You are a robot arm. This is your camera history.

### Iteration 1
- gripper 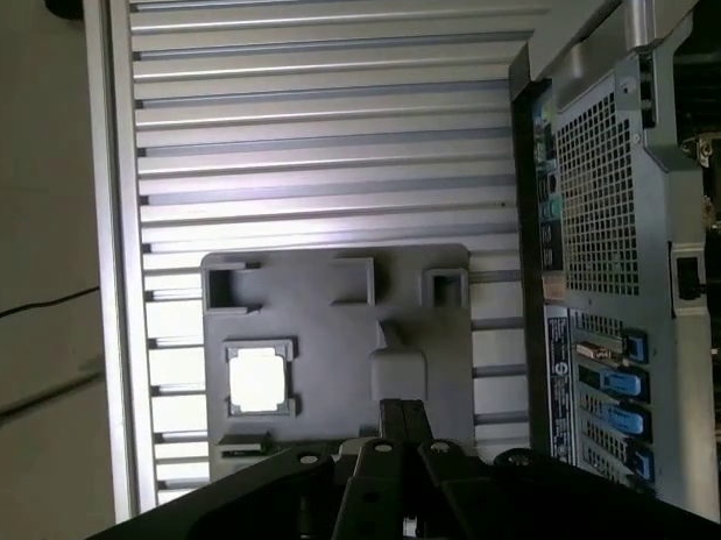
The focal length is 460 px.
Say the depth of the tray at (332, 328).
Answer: approx. 0.373 m
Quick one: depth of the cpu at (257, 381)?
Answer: approx. 0.359 m
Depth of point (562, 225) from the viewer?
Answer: approx. 0.319 m

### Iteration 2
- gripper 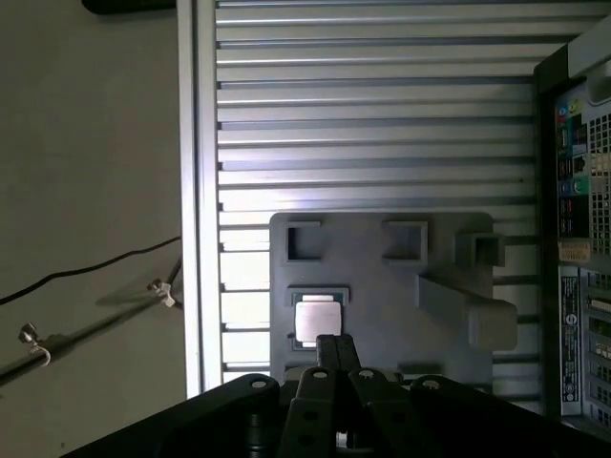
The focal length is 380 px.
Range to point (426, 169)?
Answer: approx. 0.369 m
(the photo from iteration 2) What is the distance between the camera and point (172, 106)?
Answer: approx. 1.179 m
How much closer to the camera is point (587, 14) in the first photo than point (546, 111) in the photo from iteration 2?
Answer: 0.107 m

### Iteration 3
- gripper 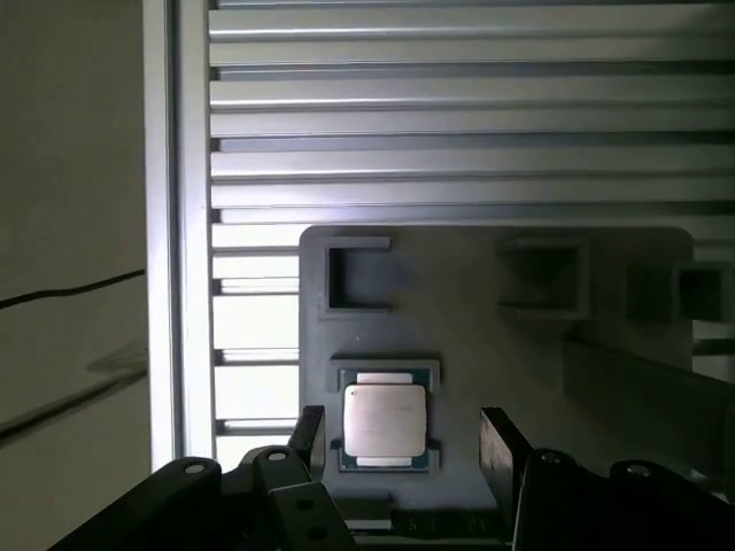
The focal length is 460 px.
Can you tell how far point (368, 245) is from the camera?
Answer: approx. 0.210 m
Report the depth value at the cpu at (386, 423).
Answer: approx. 0.233 m
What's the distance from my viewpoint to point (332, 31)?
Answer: approx. 0.252 m
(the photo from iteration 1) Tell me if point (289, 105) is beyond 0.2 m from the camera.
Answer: yes

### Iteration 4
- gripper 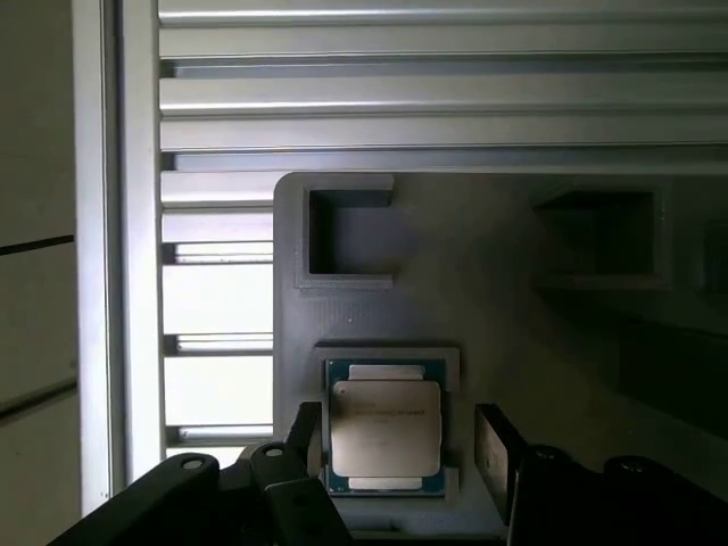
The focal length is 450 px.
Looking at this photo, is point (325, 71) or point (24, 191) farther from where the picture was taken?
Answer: point (24, 191)
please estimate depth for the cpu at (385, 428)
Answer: approx. 0.172 m
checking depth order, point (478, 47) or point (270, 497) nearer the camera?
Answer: point (270, 497)
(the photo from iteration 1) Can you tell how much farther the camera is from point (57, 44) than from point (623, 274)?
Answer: approx. 0.954 m
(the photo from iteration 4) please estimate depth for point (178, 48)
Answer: approx. 0.192 m

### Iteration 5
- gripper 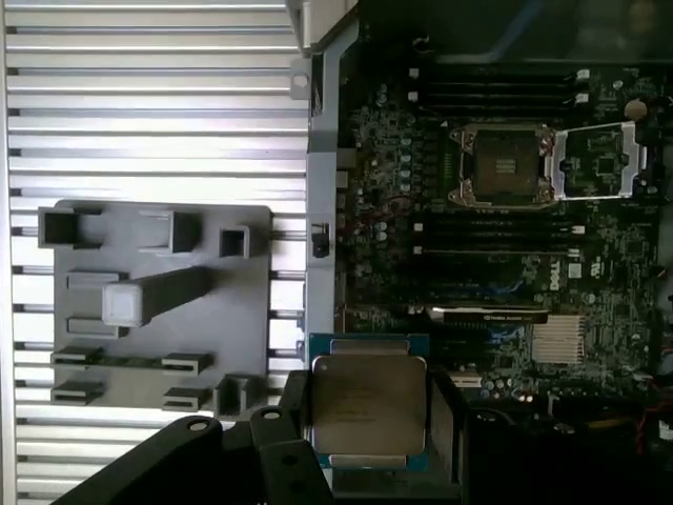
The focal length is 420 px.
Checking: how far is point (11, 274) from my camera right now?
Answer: approx. 0.422 m

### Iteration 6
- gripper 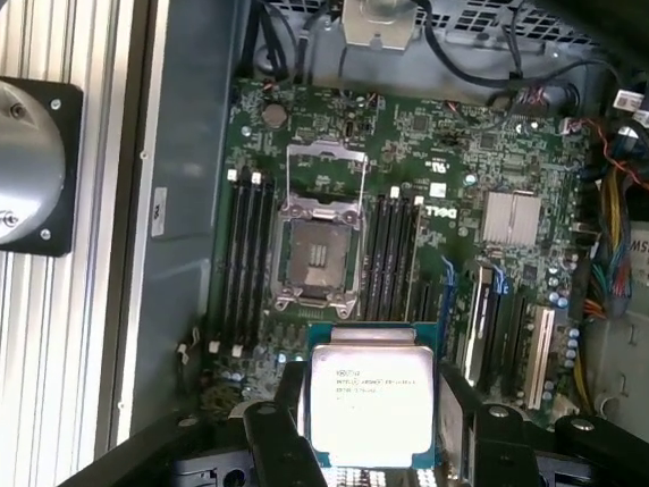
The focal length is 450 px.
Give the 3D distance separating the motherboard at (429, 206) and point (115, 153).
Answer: approx. 0.292 m
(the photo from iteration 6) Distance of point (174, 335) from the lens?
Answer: approx. 0.342 m
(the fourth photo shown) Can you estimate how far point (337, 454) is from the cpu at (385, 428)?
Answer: approx. 0.021 m
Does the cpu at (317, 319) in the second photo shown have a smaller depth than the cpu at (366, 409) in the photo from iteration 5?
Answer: no
